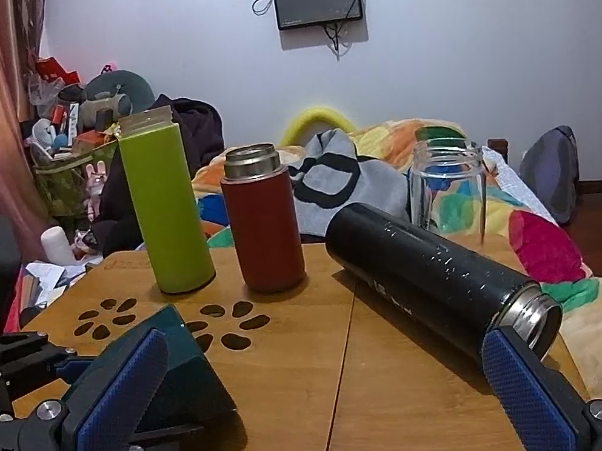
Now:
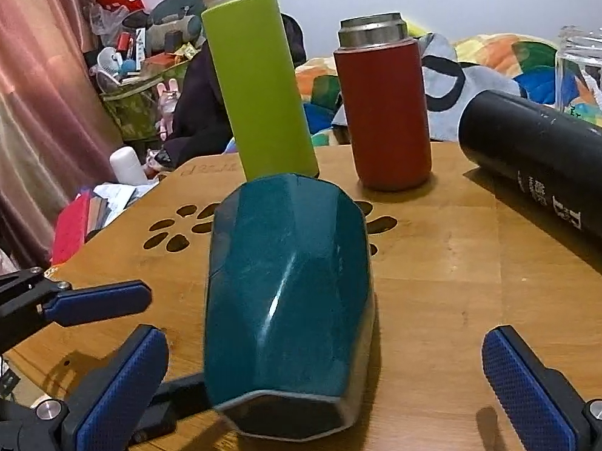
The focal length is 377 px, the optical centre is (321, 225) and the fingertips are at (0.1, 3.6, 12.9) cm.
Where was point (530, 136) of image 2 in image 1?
[375, 247]
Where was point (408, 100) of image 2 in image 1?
[281, 221]
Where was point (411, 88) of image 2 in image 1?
[284, 211]
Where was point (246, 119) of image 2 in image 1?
[153, 231]
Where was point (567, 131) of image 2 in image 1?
[402, 244]
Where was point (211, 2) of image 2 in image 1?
[126, 131]
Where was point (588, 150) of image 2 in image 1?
[417, 259]
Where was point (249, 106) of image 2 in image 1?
[155, 220]
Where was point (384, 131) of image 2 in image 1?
[262, 246]
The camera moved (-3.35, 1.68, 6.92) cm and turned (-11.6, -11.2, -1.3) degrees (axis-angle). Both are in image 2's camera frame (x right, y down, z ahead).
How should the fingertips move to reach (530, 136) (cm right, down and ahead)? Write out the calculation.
In image 1: (375, 247)
Lens distortion: too large to triangulate
Depth by eye ~ 20.4 cm
Right of the camera ~ 13.0 cm
Down from the camera ~ -5.6 cm
From the fingertips = (right, down, depth) - fingertips = (13.0, -5.6, 20.4) - (0.1, 3.6, 12.9) = (12.9, -9.2, 7.5) cm
Between the fingers? no
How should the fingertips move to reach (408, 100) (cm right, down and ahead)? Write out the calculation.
In image 1: (281, 221)
Lens distortion: too large to triangulate
Depth by eye ~ 24.4 cm
Right of the camera ~ 6.0 cm
Down from the camera ~ -8.6 cm
From the fingertips = (right, down, depth) - fingertips = (6.0, -8.6, 24.4) - (0.1, 3.6, 12.9) = (5.9, -12.2, 11.5) cm
Between the fingers? no
